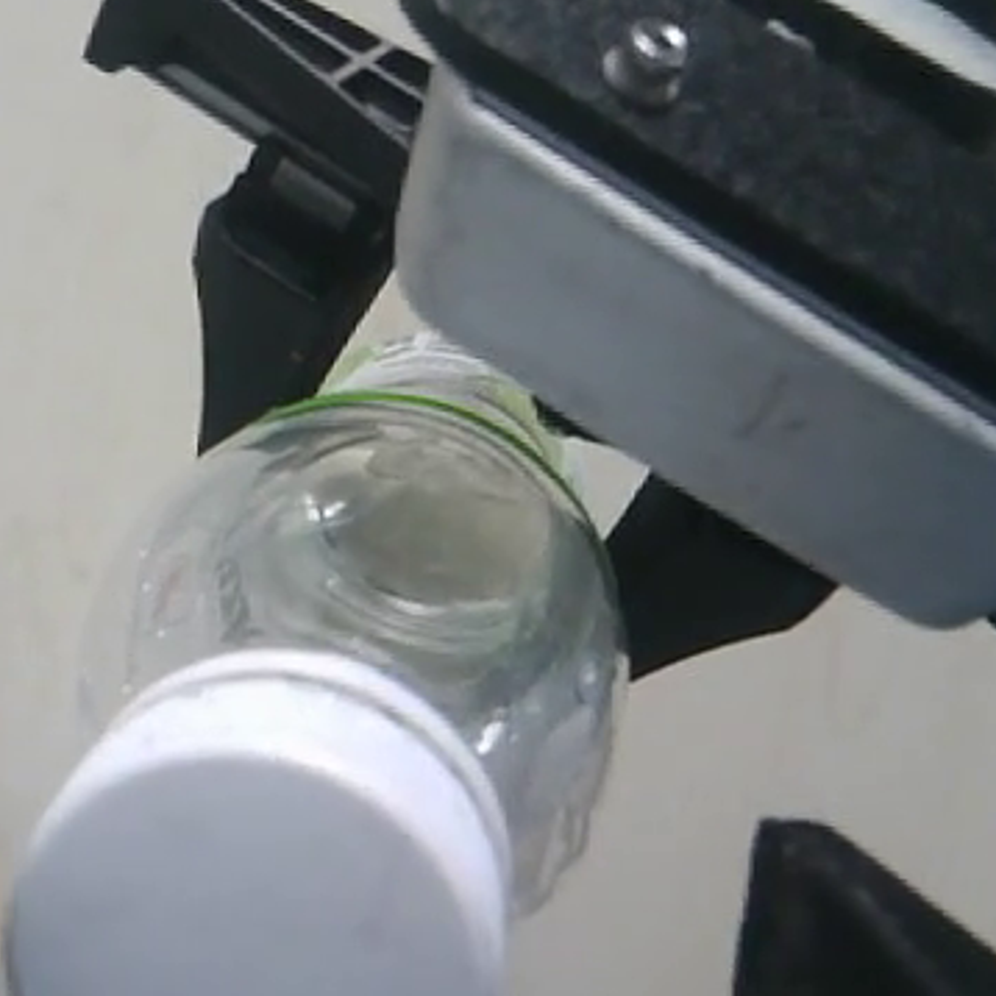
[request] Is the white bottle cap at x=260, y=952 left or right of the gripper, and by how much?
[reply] Roughly 0.9 cm left.
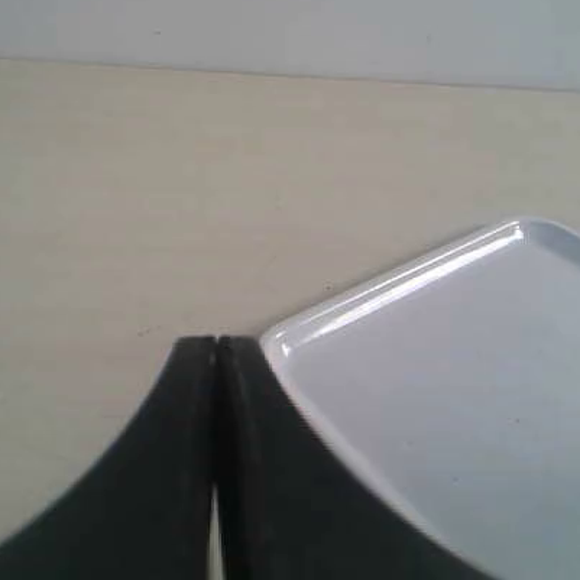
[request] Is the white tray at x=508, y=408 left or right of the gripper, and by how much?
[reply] Roughly 14.4 cm right.
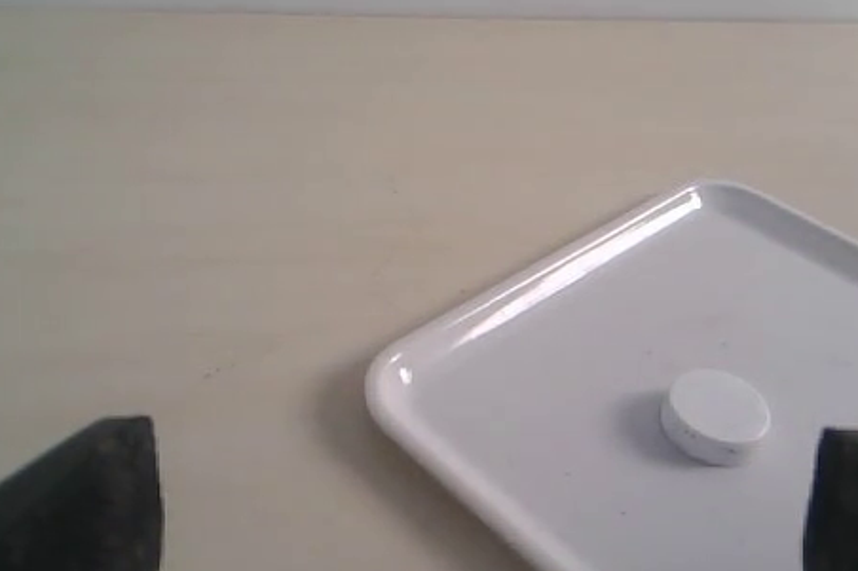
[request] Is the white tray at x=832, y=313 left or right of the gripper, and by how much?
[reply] Roughly 16.0 cm right.
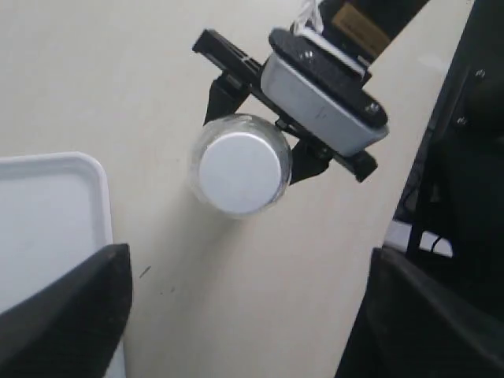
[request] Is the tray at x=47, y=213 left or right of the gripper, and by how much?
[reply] Roughly 19.4 cm left.
